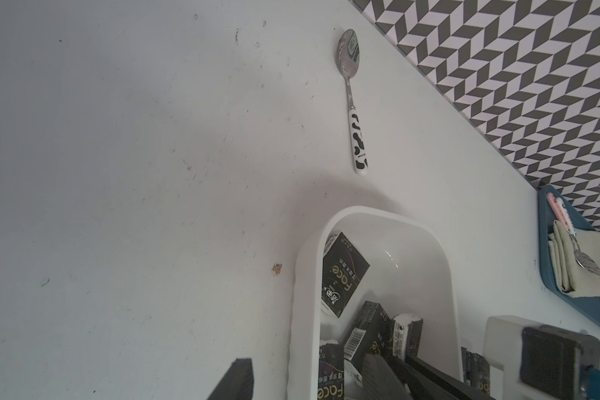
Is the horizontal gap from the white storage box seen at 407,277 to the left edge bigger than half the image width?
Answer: yes
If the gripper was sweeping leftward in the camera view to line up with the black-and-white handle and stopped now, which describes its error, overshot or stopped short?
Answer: overshot
